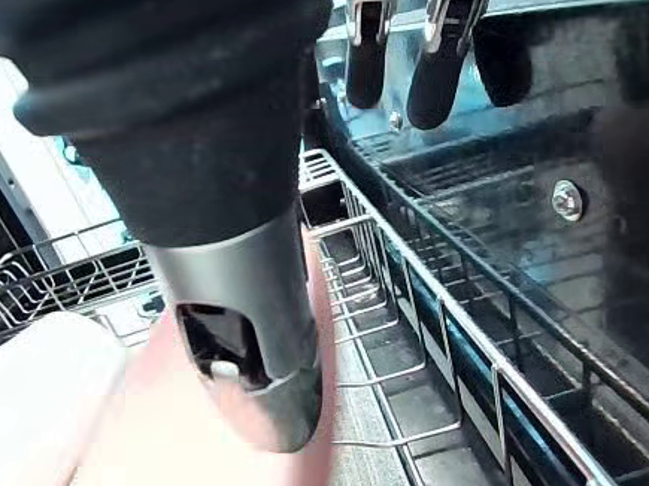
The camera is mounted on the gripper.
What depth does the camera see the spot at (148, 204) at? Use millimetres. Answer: 59 mm
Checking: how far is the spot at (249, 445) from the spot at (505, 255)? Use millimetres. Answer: 166 mm
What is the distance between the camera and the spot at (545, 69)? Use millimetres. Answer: 171 mm
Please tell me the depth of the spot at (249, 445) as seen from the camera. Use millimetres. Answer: 100 mm
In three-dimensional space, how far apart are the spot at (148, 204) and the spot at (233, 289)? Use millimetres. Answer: 19 mm
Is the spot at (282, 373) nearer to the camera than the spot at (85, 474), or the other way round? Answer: the spot at (282, 373)
